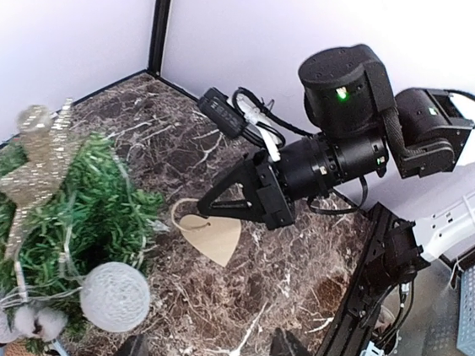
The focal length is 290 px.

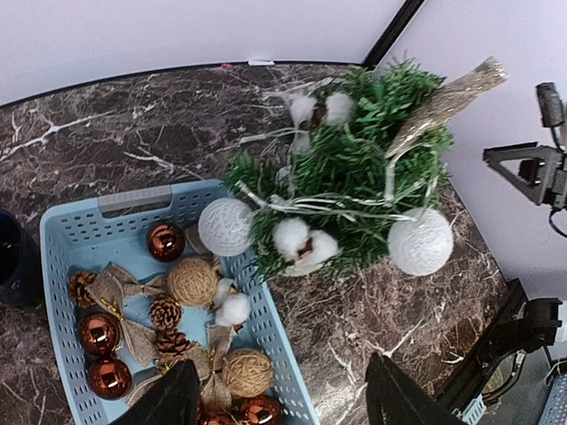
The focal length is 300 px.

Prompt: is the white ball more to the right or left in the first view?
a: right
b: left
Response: b

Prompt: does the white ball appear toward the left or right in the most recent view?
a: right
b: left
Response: a

